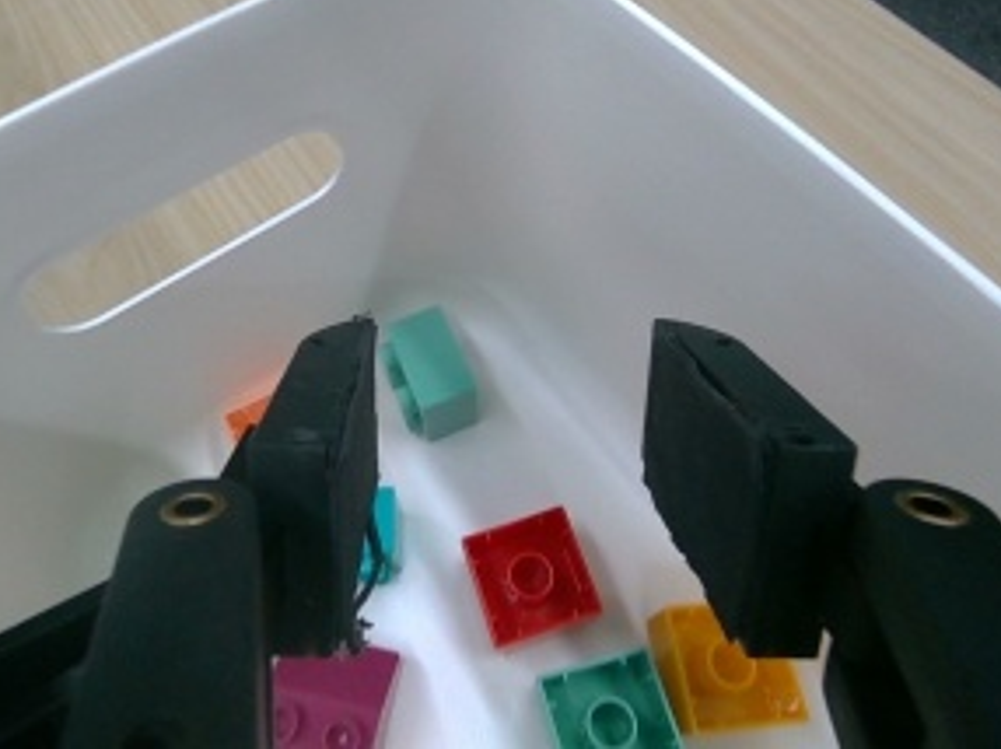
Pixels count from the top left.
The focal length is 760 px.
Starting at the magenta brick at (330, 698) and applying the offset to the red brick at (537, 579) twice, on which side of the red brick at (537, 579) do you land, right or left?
right
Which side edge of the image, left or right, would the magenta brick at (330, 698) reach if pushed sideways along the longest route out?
right
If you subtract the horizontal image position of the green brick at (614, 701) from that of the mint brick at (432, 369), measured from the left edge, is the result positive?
no
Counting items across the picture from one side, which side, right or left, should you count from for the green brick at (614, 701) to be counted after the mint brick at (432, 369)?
left
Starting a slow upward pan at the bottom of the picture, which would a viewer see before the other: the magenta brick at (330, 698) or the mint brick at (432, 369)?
the magenta brick
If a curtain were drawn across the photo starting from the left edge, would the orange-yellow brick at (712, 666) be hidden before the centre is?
no
